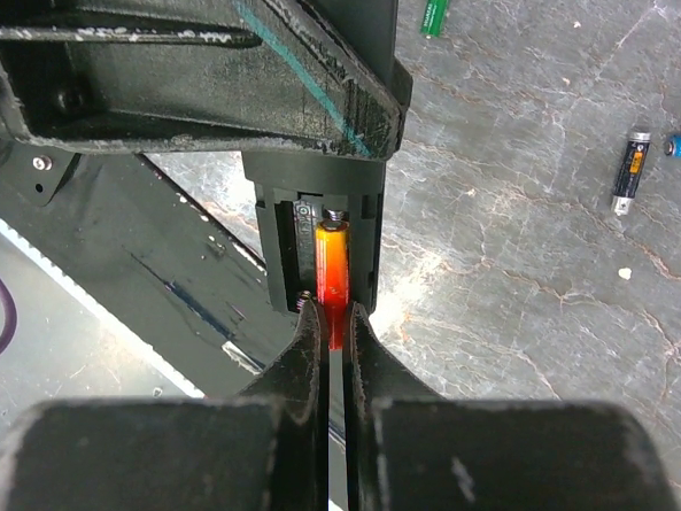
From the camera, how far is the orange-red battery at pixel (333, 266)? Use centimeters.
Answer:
13.0 cm
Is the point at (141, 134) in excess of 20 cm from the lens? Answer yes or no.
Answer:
No
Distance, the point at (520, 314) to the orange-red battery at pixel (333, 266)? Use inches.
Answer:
7.3 in
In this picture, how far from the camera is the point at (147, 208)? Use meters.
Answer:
0.305 m
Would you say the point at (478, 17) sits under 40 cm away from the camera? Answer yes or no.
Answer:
Yes
